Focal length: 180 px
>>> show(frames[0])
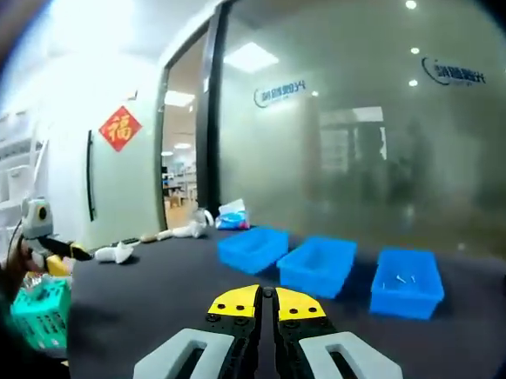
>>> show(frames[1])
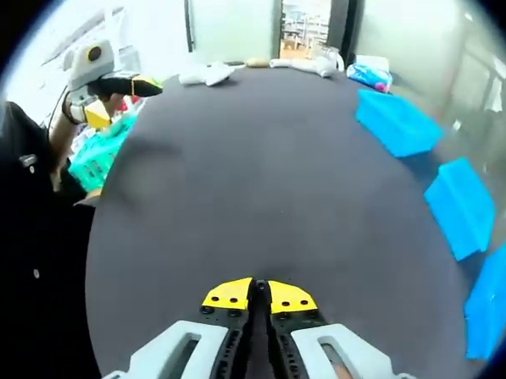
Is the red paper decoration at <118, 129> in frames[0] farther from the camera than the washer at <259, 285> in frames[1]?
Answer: yes
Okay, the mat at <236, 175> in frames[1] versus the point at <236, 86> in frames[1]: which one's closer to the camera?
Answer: the mat at <236, 175> in frames[1]
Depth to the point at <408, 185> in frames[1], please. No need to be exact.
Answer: around 17 centimeters
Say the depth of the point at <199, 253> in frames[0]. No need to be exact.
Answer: around 49 centimeters
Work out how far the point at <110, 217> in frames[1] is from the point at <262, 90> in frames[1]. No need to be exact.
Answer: around 33 centimeters
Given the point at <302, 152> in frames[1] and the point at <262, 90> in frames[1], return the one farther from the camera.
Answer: the point at <262, 90> in frames[1]
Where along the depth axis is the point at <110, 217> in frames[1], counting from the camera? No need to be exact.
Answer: around 15 centimeters
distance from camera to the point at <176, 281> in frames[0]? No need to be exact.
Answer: around 33 centimeters
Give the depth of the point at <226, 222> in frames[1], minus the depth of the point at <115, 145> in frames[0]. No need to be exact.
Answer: -115 centimeters
